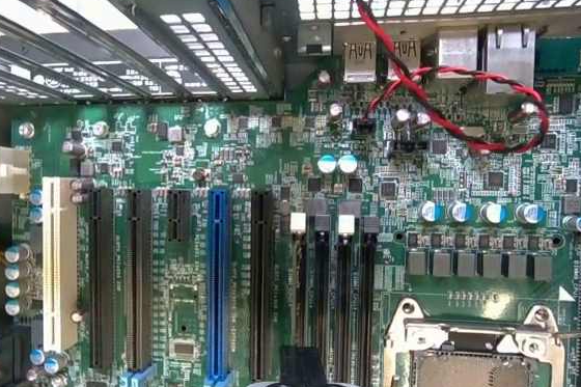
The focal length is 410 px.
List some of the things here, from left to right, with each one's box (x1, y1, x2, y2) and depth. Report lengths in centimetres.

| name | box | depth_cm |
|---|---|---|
| blue capacitor | [29, 189, 43, 206] | 20.5 |
| blue capacitor | [29, 208, 44, 224] | 20.5 |
| blue capacitor | [30, 349, 47, 366] | 20.8 |
| white PCI slot | [43, 177, 78, 352] | 19.7 |
| black PCIe slot | [88, 188, 115, 368] | 19.9 |
| black PCIe slot | [126, 189, 153, 371] | 19.6 |
| black RAM slot | [167, 190, 191, 243] | 19.3 |
| black PCIe slot | [250, 191, 274, 381] | 18.8 |
| black PCIe slot | [292, 234, 307, 347] | 19.3 |
| black RAM slot | [314, 231, 330, 369] | 18.8 |
| black PCIe slot | [334, 239, 353, 383] | 18.9 |

